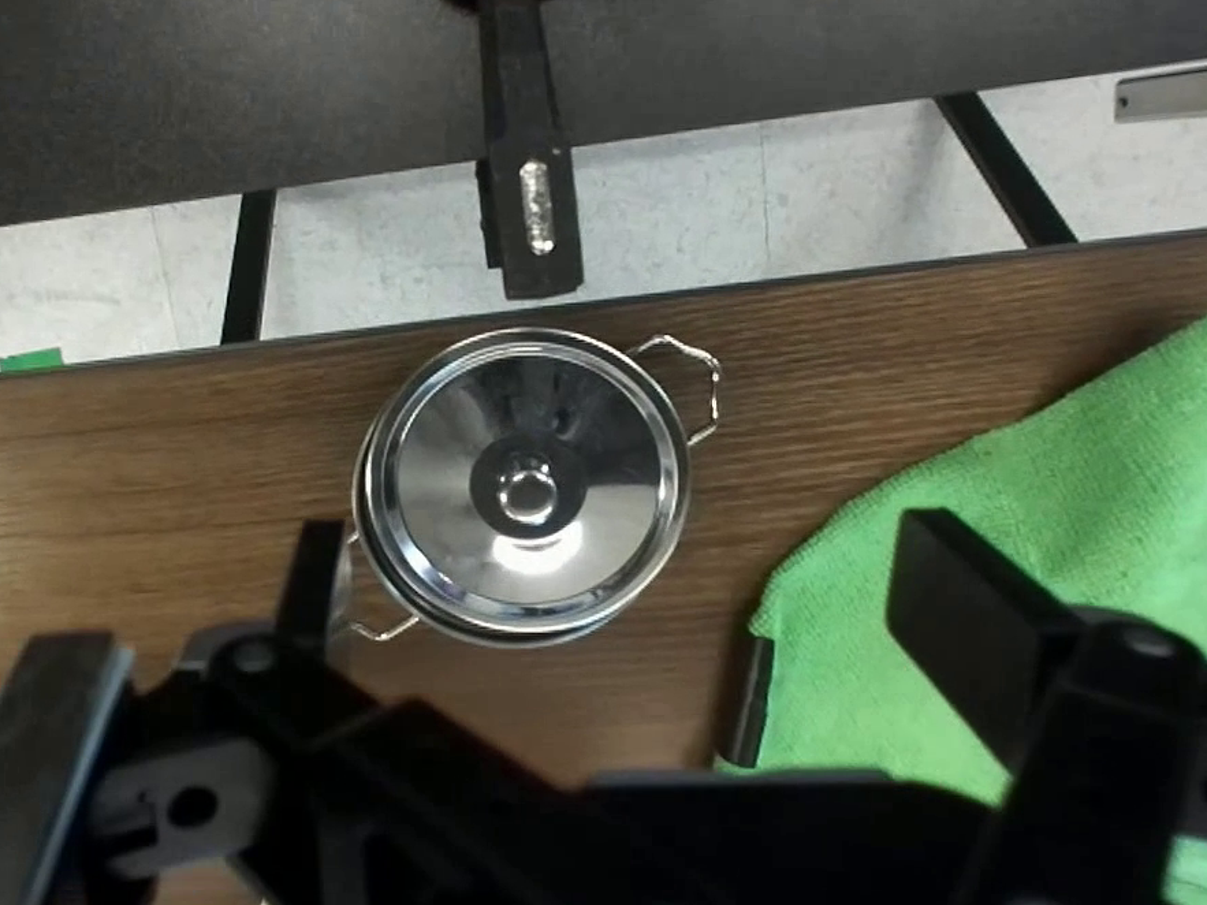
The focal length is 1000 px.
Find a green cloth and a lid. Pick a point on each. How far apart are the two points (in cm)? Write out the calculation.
Green cloth: at (1102, 487), depth: about 28.5 cm
Lid: at (518, 487), depth: about 28.2 cm
Difference in the image plane: about 16.6 cm
Depth difference = 28.5 - 28.2 = 0.3 cm
Straight-line distance = sqrt(difference in the image plane^2 + depth difference^2) = sqrt(16.6^2 + 0.3^2) = 16.6 cm
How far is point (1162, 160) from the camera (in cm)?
88.8
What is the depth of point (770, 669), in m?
0.318
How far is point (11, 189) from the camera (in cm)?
26.5
